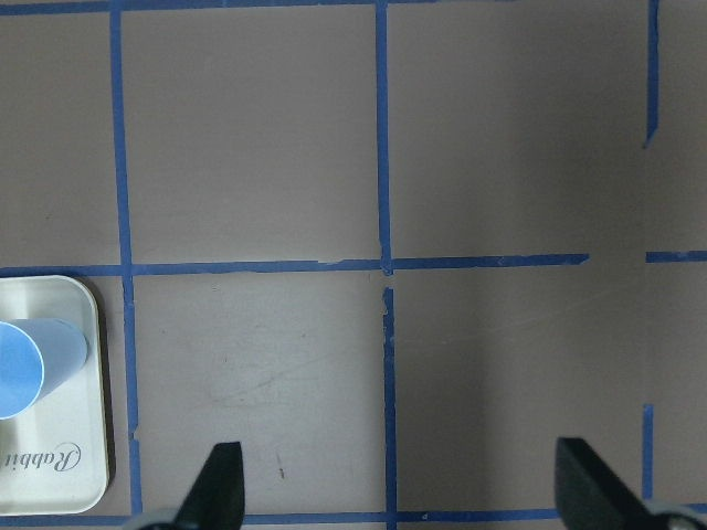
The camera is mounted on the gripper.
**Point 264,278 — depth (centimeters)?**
47.4 cm

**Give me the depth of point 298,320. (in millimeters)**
476 mm

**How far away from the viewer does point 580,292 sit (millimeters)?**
472 mm

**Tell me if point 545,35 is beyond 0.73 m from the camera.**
no

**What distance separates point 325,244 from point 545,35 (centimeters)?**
27.3 cm

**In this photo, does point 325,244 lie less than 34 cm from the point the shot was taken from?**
no

